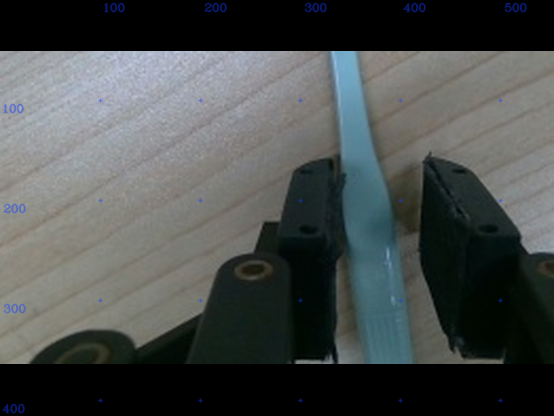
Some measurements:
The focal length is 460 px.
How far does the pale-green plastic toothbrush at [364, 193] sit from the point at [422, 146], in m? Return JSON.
{"estimate_m": 0.020}
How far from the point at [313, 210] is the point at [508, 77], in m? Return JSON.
{"estimate_m": 0.062}
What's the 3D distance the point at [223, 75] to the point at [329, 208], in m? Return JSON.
{"estimate_m": 0.047}
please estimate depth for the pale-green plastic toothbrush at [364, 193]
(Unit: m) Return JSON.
{"estimate_m": 0.101}
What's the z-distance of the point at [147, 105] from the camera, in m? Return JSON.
{"estimate_m": 0.110}
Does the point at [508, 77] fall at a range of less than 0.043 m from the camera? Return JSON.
{"estimate": false}
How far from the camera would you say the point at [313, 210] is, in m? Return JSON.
{"estimate_m": 0.077}
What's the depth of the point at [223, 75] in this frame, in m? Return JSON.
{"estimate_m": 0.107}
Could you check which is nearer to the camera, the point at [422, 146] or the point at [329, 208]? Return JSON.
{"estimate": "point at [329, 208]"}
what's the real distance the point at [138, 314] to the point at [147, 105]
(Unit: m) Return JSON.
{"estimate_m": 0.054}
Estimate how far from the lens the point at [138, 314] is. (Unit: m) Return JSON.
{"estimate_m": 0.126}
